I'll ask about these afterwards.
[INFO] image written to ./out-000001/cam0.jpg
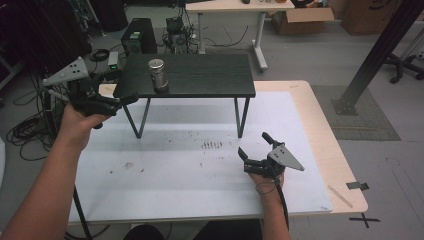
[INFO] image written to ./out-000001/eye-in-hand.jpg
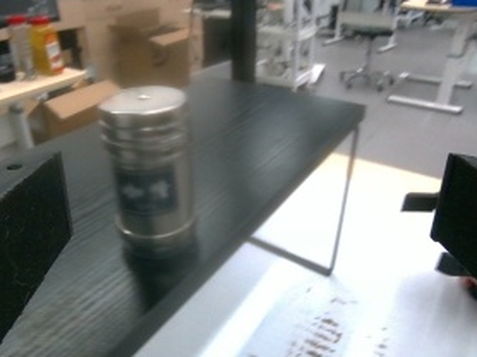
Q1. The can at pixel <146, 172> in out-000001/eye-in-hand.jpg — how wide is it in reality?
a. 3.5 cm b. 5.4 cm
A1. a. 3.5 cm

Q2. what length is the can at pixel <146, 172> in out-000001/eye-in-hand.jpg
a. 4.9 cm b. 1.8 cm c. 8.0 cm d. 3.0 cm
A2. c. 8.0 cm

